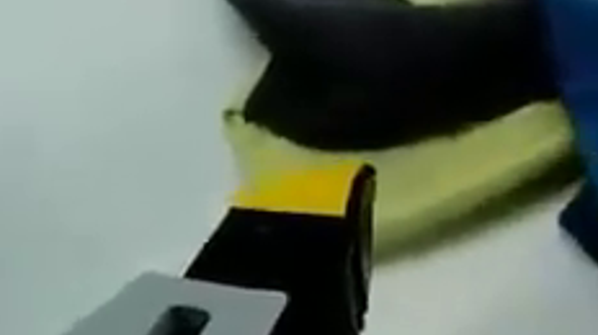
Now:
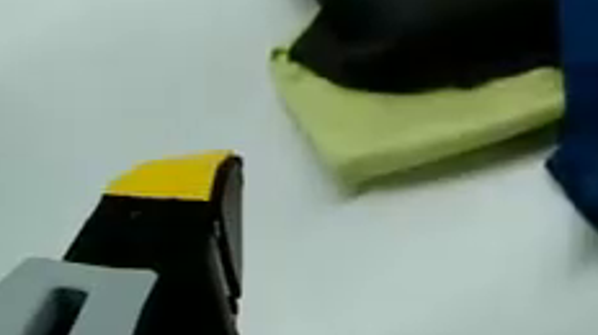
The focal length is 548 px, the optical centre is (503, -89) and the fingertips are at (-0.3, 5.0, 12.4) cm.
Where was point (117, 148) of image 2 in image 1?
[83, 241]
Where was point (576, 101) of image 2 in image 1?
[583, 139]
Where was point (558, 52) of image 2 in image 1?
[554, 82]
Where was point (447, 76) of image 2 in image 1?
[430, 122]
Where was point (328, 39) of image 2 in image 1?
[285, 93]
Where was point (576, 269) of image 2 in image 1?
[596, 330]
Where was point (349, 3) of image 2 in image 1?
[303, 47]
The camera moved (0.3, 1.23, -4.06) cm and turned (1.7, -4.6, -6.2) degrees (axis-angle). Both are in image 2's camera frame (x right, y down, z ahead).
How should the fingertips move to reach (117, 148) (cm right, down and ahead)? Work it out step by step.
Match in image 1: (83, 241)
Lens distortion: too large to triangulate
Estimated depth: about 20.8 cm
Right of the camera: about -19.7 cm
Down from the camera: about 12.1 cm
From the fingertips = (right, down, depth) - fingertips = (-19.7, 12.1, 20.8) - (-0.3, 5.0, 12.4) = (-19.4, 7.1, 8.4) cm
If I closed now, would that point be between the fingertips? no
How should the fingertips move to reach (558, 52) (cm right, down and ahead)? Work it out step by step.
Match in image 1: (554, 82)
Lens distortion: small
Without the rotation = (554, 82) rotated by (-1.7, 4.6, 6.2) degrees = (579, 109)
Disparity in y = 109 - 52 = 57 px
Pixels from centre = 109 - (-89) = 198 px
Depth = (focal length * move down - pixels from centre * move ahead) / disparity = (548 * 1.23 - 198 * (-4.06)) / 57 = (674.04 - (-803.88)) / 57 = 1477.92 / 57 = 25.9 cm
Right of the camera: about 2.7 cm
Down from the camera: about 6.9 cm
From the fingertips = (right, down, depth) - fingertips = (2.7, 6.9, 25.9) - (-0.3, 5.0, 12.4) = (3.0, 1.9, 13.5) cm
If I closed now, would that point be between the fingertips? no
